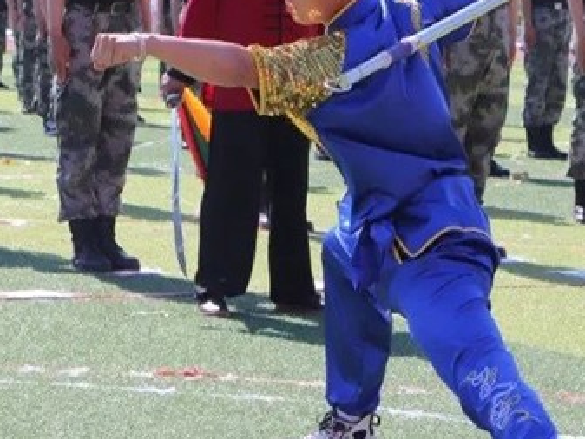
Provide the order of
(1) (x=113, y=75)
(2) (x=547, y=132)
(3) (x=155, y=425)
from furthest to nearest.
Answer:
(2) (x=547, y=132)
(1) (x=113, y=75)
(3) (x=155, y=425)

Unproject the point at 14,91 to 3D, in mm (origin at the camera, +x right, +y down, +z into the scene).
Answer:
(-3925, -1813, 29945)

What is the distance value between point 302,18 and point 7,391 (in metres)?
2.22

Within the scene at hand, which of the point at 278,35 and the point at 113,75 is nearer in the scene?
the point at 278,35

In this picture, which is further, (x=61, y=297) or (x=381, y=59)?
(x=61, y=297)

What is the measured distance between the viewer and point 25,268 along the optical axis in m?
10.7

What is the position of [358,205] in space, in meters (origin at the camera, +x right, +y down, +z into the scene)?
(0.18, -0.04, 5.69)

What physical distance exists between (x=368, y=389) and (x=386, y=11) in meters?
1.19

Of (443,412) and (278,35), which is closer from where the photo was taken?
(443,412)

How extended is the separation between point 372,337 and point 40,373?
190 cm

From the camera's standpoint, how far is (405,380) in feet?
25.2

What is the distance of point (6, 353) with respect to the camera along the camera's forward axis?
8098 millimetres

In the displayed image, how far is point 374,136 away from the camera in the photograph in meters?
5.55

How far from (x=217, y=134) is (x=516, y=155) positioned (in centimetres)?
1012

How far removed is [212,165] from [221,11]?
2.24 ft

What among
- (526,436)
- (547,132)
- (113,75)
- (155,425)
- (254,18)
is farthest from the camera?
(547,132)

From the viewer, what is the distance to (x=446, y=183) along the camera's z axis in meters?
5.57

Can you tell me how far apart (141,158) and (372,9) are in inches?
491

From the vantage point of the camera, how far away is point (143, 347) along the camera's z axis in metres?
8.27

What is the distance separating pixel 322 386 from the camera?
298 inches

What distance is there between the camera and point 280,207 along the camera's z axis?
9.37 m

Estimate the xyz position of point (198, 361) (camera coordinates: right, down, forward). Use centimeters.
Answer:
(-35, 53, 800)

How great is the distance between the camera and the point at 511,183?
16297 mm
